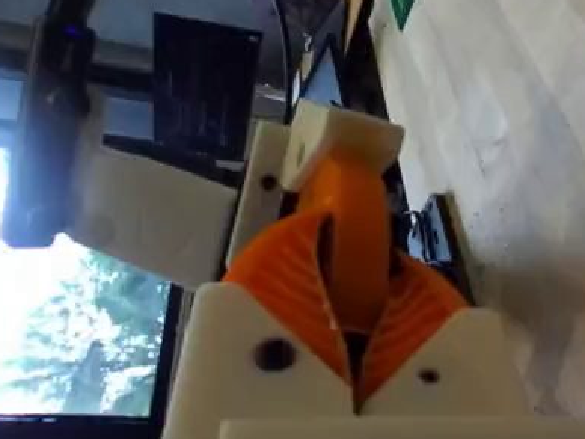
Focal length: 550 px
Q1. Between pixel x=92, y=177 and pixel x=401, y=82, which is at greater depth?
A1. Pixel x=401, y=82.

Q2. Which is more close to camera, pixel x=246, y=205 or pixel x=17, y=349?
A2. Pixel x=246, y=205.

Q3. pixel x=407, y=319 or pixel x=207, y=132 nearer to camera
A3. Pixel x=407, y=319.

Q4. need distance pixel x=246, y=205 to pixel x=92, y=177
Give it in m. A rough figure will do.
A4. About 0.09m.

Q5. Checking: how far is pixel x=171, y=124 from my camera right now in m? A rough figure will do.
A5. About 2.09m.

